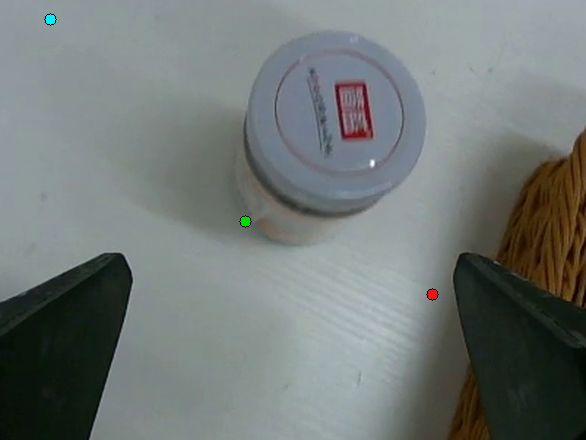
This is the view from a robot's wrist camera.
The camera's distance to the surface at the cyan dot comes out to twenty-eight centimetres.
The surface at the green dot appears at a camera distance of twenty-seven centimetres.
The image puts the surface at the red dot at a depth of twenty-eight centimetres.
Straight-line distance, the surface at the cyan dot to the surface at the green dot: fourteen centimetres.
